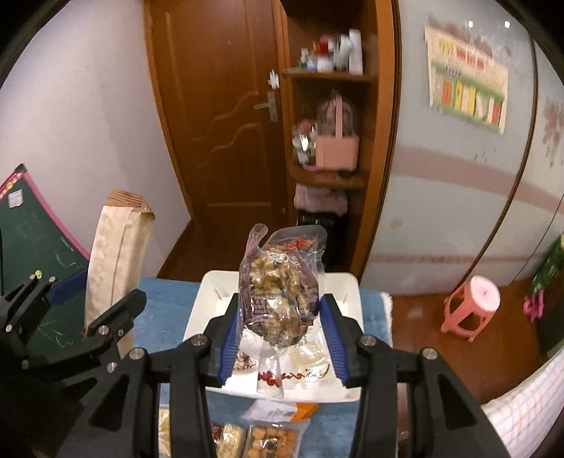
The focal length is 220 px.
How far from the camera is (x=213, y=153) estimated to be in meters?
1.36

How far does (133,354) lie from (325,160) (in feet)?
2.95

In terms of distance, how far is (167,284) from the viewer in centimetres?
53.5

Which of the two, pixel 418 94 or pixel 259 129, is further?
pixel 259 129

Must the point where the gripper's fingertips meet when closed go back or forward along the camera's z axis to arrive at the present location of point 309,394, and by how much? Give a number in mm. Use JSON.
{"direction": "forward", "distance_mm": 196}

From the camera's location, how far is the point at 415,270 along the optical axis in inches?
39.68

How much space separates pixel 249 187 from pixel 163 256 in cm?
81.7

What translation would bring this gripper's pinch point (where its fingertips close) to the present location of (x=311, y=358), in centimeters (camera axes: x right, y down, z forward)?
(5.4, 18.4, 23.7)

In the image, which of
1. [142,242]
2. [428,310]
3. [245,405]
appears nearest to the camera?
[142,242]

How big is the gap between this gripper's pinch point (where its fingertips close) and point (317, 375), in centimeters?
30.9

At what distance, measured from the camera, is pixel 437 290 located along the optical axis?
110.8cm

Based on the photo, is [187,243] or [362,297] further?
[187,243]

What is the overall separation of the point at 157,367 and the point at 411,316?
1.36 m

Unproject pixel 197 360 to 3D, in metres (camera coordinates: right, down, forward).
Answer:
(-0.032, 0.045, 0.068)

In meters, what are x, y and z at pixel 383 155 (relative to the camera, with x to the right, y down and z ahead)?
(0.331, -0.284, 0.610)

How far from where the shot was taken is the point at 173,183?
146.2 cm

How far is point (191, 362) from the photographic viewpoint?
0.06 meters

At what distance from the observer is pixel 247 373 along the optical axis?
363 mm

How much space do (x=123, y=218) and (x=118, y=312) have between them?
0.07m

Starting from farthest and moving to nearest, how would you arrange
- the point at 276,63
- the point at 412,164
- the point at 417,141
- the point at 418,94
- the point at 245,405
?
1. the point at 276,63
2. the point at 412,164
3. the point at 417,141
4. the point at 418,94
5. the point at 245,405

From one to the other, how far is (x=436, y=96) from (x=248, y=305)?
786 millimetres

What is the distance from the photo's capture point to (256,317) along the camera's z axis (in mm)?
106

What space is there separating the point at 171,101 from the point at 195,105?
191mm

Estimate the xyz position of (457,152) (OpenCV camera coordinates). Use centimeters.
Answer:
(64.6, -33.2, 54.5)

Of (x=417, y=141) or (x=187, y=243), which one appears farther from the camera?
(x=187, y=243)

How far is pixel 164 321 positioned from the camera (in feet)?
1.48

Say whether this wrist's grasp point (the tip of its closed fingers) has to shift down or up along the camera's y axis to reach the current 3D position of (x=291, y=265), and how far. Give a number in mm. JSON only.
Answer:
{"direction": "up", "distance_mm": 24}
